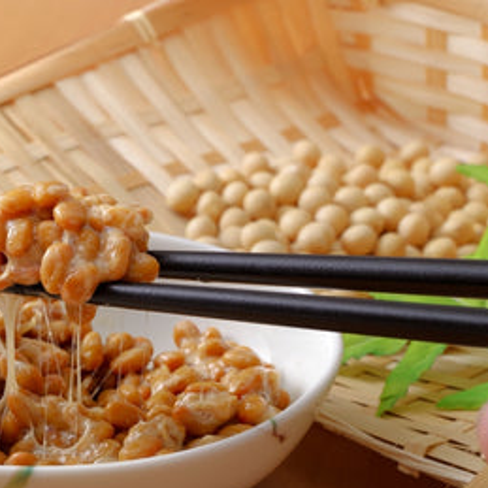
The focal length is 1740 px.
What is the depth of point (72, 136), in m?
0.556
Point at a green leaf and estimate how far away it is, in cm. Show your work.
Location: (407, 372)
Edge pixels: (377, 413), (432, 343)
Span in pixels = sqrt((432 - 377)^2 + (413 - 343)^2) = 89 px
True span ≈ 2.2 cm
Depth = focal length * true span / span in pixels = 1740 * 2.2 / 89 = 43.0 cm
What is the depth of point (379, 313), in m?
0.321
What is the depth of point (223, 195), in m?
0.547
